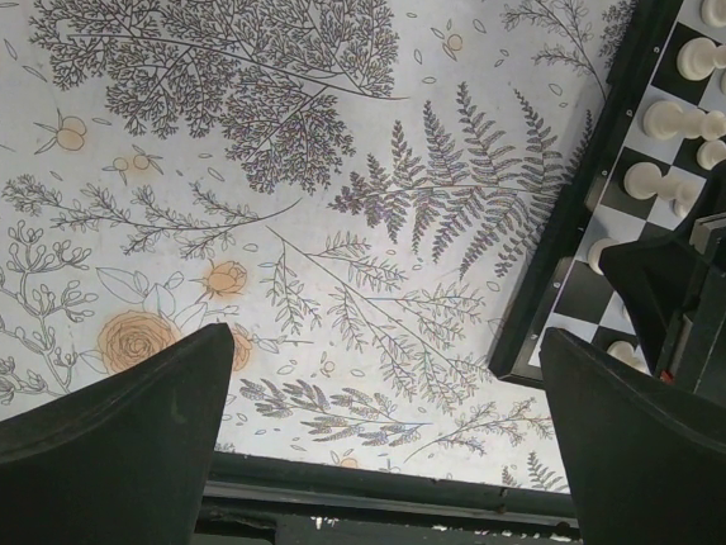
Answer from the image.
- Work out how far the spot at pixel [446, 501] is from the spot at pixel [114, 251]. Give it in m. Tell me briefly.
- Close to 0.245 m.
- Estimate depth: the spot at pixel [446, 501]. Give it in m. Tell me briefly.
- 0.345 m or so.
- How far away does the spot at pixel [114, 251] sit from the point where this was shot, in m? Tell me briefly.
- Roughly 0.266 m.
- Compared with the spot at pixel [428, 418], is the spot at pixel [140, 203] farther from the camera? (yes/no)
- No.
- How far does the spot at pixel [113, 173] lie from the point of view of this shot, in m? Tell me briefly.
- 0.255 m.
- What's the range from the camera to the spot at pixel [58, 243], in m? Tell me briefly.
- Maybe 0.261 m.
